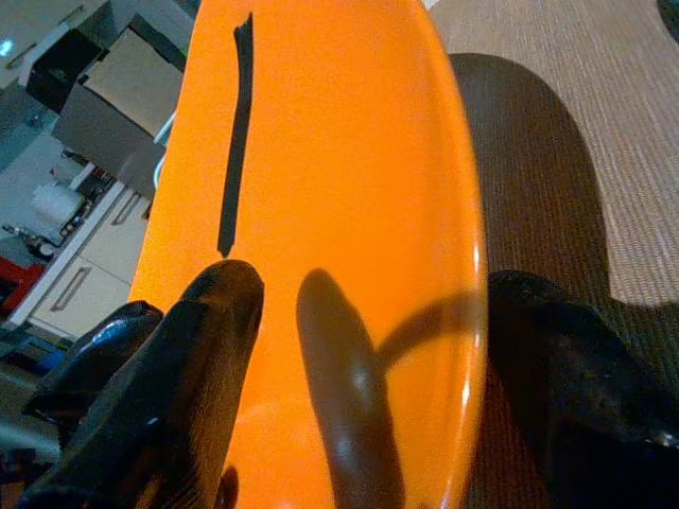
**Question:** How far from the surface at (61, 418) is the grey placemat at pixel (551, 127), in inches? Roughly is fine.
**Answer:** 9 inches or so.

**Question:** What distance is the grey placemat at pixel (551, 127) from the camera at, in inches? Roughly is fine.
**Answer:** About 6 inches from the camera.

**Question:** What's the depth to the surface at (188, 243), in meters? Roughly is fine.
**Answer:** 0.21 meters.

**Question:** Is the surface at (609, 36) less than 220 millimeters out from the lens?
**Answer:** Yes.

